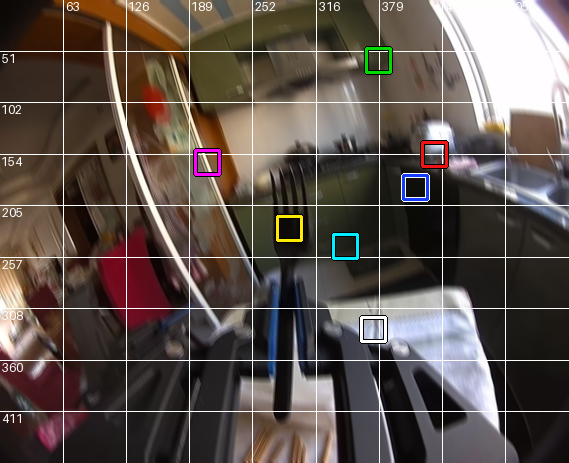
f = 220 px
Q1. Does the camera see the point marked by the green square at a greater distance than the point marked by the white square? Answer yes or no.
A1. Yes.

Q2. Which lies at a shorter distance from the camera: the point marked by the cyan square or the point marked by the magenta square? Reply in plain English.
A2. The point marked by the magenta square is nearer the lens.

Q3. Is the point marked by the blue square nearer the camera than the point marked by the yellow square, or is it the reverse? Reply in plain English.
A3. That's the point marked by the yellow square.

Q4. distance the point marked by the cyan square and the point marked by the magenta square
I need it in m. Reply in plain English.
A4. Somewhere around 1.31m.

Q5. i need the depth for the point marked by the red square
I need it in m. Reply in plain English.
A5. Somewhere near 1.06m.

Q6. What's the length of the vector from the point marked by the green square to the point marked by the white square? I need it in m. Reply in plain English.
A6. 2.01m

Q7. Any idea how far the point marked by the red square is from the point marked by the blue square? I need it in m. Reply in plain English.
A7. It's about 0.27m.

